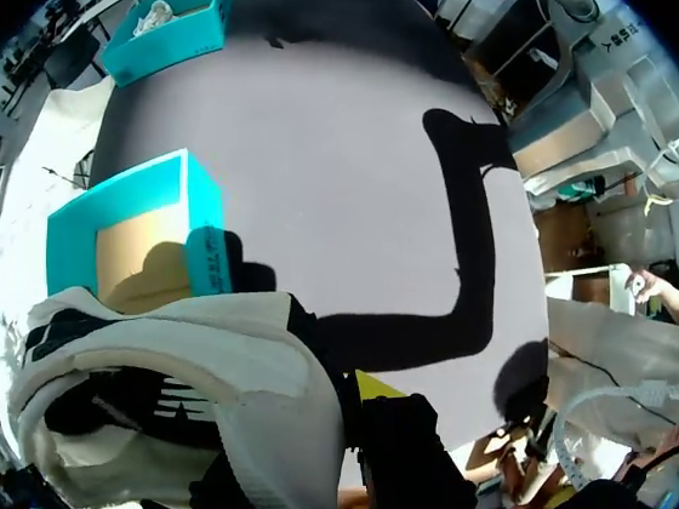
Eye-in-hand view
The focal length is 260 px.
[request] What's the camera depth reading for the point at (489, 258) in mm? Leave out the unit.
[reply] 441
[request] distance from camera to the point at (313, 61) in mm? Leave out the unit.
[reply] 448
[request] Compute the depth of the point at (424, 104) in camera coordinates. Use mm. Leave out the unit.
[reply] 468
